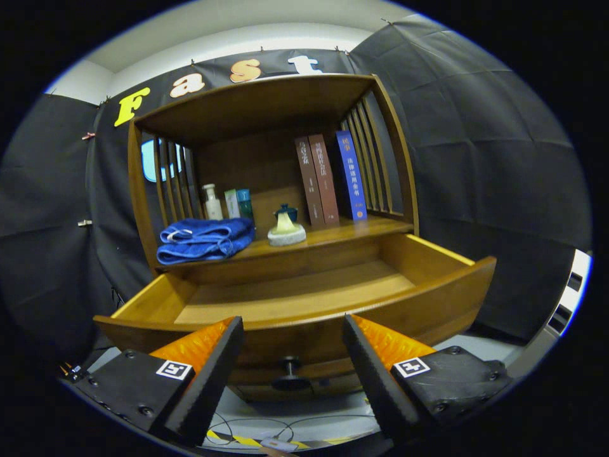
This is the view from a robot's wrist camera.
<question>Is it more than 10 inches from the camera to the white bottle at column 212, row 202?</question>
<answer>Yes.</answer>
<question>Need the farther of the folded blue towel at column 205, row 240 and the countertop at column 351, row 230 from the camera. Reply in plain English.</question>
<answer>Of the folded blue towel at column 205, row 240 and the countertop at column 351, row 230, the one sitting further away is the countertop.</answer>
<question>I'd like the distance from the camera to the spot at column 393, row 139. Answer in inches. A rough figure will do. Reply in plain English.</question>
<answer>Measured from the camera, the spot at column 393, row 139 is 15 inches away.</answer>
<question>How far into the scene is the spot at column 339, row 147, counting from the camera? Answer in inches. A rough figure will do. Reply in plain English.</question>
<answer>Measured from the camera, the spot at column 339, row 147 is 19 inches away.</answer>
